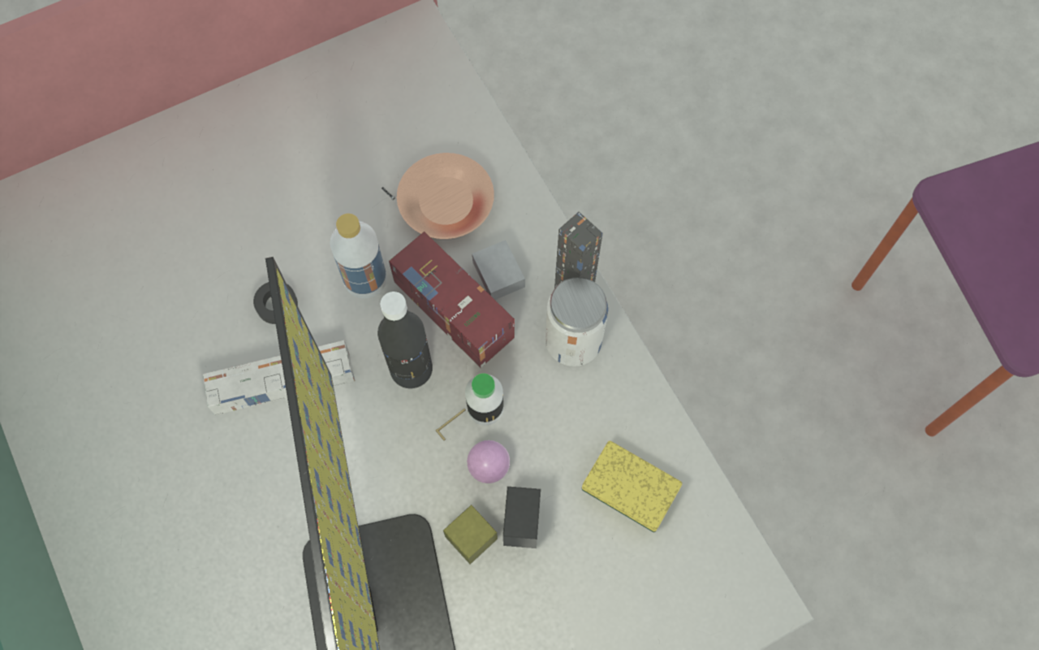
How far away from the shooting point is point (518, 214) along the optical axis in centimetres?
158.1

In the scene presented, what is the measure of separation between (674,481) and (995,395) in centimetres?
137.8

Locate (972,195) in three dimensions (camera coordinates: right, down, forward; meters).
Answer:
(0.901, -0.257, 2.132)

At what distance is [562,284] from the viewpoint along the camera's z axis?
4.555ft

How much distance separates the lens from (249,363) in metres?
1.453

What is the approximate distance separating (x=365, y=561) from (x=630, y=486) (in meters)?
0.356

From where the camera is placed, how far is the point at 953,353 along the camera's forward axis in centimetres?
249.8

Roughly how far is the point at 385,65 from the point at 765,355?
122.7 centimetres

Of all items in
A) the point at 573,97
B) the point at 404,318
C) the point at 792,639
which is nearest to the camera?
the point at 404,318

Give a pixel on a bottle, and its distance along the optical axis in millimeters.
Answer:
(485, 399), 1385 millimeters

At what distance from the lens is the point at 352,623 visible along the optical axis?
40.92 inches

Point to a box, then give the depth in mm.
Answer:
(452,299), 1452 mm

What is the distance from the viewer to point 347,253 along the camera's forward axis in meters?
1.411

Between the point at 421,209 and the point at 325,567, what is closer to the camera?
the point at 325,567

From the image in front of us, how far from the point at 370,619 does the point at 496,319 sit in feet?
1.426

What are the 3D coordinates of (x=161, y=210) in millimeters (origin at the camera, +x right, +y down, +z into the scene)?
(-529, -170, 1584)

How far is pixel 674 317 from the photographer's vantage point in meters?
2.532

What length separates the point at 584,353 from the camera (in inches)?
56.77

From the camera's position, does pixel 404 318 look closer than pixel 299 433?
No
